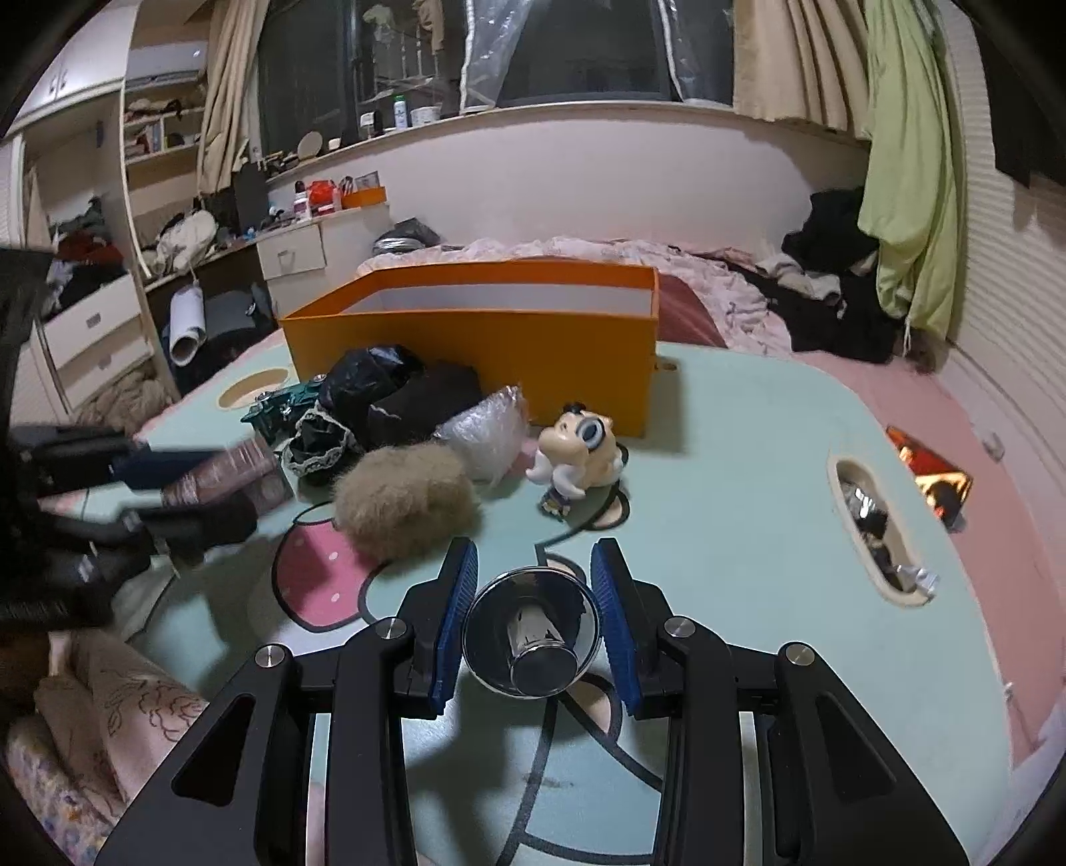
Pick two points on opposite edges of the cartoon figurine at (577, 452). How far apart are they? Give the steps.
True size ≈ 3.6 cm
Endpoints: (536, 482), (611, 429)
Size in the image = √((611 - 536)² + (482 - 429)²) = 92 px
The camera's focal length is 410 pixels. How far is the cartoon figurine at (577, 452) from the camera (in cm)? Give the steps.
Distance from the camera = focal length × true size / size in the image = 410 × 3.6 / 92 = 16.0 cm
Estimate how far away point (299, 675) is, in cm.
6.2
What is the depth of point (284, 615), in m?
0.125
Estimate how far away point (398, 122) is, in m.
1.160
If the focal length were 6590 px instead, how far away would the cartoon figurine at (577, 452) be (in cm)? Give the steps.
Distance from the camera = focal length × true size / size in the image = 6590 × 3.6 / 92 = 257.9 cm
